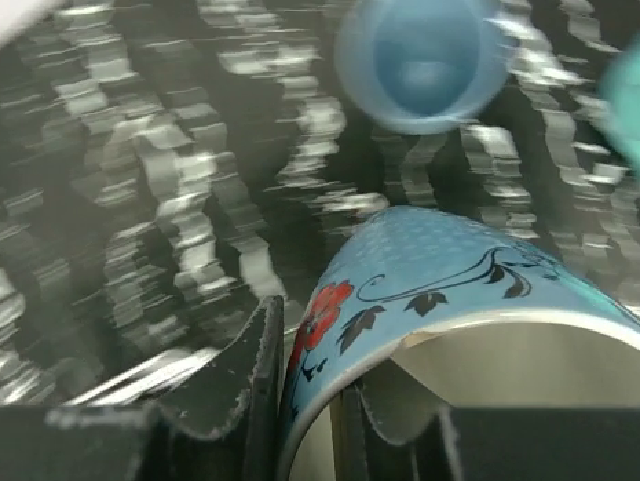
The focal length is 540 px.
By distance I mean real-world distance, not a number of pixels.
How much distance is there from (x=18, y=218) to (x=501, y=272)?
0.455 m

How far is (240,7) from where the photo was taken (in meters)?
0.415

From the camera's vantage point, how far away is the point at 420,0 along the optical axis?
0.293m

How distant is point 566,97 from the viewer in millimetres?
374

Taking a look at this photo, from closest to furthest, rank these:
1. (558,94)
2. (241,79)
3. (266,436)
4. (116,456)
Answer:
(116,456)
(266,436)
(558,94)
(241,79)

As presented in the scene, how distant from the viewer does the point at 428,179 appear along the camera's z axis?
392 millimetres

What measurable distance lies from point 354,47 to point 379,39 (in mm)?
15

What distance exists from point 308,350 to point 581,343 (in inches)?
2.70

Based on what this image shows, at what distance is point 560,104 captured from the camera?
0.374 metres

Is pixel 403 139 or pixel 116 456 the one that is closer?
pixel 116 456

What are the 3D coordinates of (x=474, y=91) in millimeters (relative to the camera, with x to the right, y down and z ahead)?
(82, -79, 286)

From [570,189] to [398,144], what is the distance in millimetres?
123

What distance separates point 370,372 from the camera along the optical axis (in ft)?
0.302

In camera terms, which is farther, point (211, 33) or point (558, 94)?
point (211, 33)

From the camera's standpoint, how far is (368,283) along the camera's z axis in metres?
0.118

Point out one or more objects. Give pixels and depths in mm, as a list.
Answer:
- light blue mug [459,281]: 105 mm

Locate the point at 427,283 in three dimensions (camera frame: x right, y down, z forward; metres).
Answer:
(0.021, 0.008, 0.107)

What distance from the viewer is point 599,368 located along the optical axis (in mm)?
126
